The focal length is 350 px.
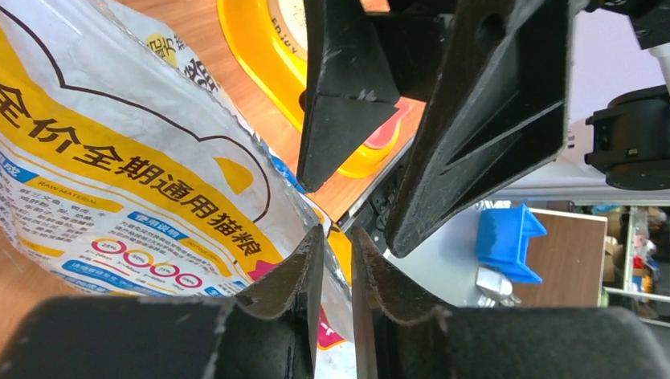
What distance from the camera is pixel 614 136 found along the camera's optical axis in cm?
35.9

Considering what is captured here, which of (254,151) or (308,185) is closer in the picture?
(254,151)

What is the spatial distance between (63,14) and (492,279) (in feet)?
3.263

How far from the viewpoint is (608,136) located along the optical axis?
1.213 feet

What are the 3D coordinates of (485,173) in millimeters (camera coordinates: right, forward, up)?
(60, 137, 6)

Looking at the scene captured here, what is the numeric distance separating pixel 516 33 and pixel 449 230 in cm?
74.1

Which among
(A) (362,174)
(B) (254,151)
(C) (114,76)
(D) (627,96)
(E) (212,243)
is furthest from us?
(A) (362,174)

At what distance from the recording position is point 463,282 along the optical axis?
85.0cm

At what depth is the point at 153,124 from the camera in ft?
0.466

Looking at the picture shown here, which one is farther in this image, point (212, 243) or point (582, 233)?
point (582, 233)

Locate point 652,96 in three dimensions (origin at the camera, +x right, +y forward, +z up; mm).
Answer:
(322, 343, 94)

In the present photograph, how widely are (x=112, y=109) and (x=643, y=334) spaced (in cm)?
15.9

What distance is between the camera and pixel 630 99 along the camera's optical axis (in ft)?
1.168

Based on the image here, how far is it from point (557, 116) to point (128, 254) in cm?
23.7

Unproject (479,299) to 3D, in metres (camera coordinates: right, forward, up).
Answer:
(0.385, 0.914, -0.293)

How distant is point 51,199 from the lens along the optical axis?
0.542 feet

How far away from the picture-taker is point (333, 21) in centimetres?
14.9

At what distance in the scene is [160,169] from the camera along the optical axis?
0.534 ft

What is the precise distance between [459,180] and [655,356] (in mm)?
101

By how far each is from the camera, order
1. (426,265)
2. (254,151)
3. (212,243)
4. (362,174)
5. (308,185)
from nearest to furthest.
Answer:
(254,151)
(308,185)
(212,243)
(362,174)
(426,265)

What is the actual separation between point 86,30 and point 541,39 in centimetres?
14.5

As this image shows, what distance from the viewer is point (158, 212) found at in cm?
18.6

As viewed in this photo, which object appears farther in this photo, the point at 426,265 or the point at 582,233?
the point at 582,233
